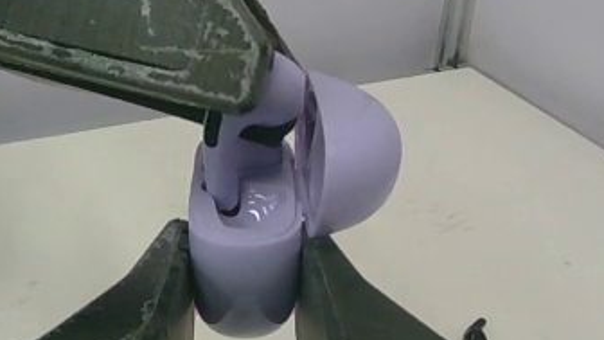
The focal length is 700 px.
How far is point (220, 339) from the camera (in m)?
0.479
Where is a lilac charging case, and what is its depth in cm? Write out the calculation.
Position in the image: (261, 195)
Edge pixels: (196, 288), (361, 90)
Apparent span = sqrt((361 - 196)^2 + (288 - 90)^2) = 258 px
Real span ≈ 4.7 cm
Depth = focal length * real span / apparent span = 700 * 4.7 / 258 = 12.8 cm
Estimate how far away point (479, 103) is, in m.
0.804
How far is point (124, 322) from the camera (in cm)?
9.1
